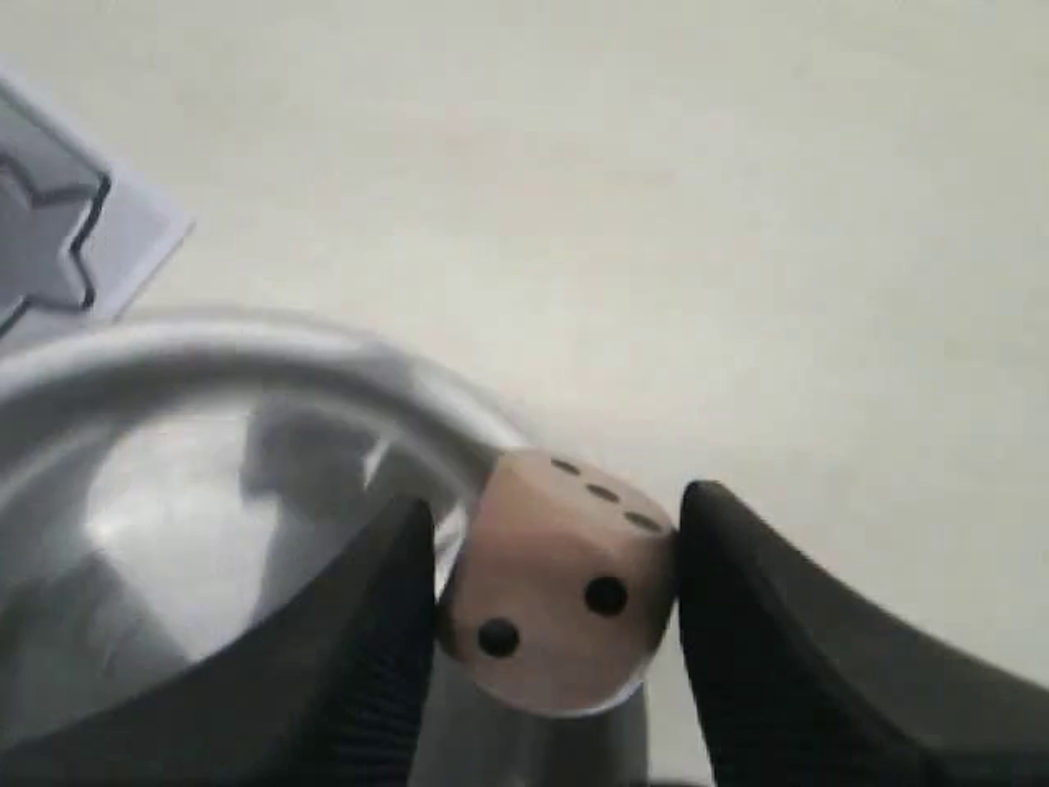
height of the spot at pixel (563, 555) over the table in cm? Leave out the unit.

11

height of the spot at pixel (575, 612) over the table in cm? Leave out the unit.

11

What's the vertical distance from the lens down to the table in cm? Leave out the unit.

21

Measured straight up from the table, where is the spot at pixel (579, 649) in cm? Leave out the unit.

11

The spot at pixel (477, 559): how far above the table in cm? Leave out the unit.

10

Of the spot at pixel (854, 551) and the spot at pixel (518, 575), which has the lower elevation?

spot at pixel (854, 551)

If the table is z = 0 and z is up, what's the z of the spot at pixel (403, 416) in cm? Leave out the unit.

4

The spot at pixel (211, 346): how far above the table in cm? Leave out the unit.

4

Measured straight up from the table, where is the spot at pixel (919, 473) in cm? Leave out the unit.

0

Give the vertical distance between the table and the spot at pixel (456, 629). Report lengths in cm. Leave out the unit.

10

